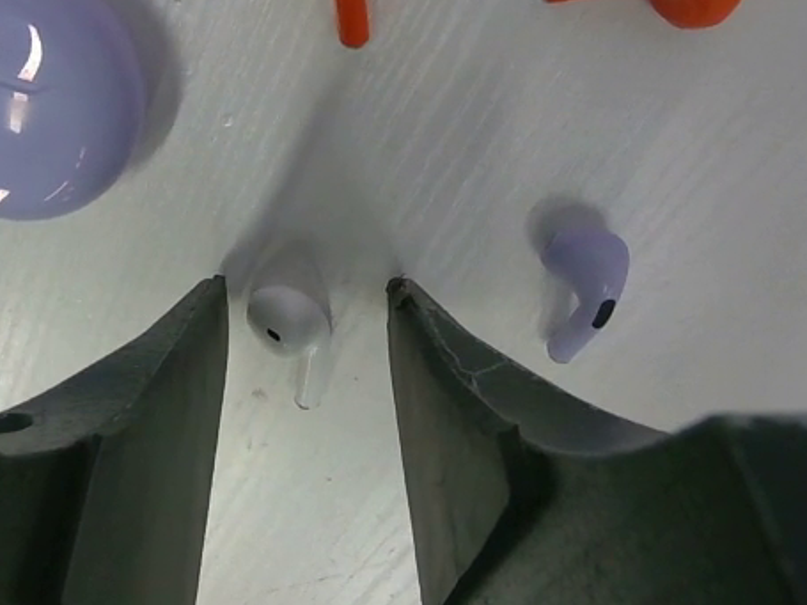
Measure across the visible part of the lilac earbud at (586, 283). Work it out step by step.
True size ≈ 2.4 cm
Endpoints: (583, 227), (590, 341)
Size in pixels = √((590 - 583)² + (341 - 227)²) = 114 px
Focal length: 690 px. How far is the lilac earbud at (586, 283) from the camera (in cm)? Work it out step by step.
Depth = focal length × true size / size in pixels = 690 × 2.4 / 114 = 14.5 cm
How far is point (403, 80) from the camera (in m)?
0.13
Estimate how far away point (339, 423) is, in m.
0.17
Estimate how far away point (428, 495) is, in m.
0.10
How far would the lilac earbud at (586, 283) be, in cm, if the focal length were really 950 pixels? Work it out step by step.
Depth = focal length × true size / size in pixels = 950 × 2.4 / 114 = 20.0 cm
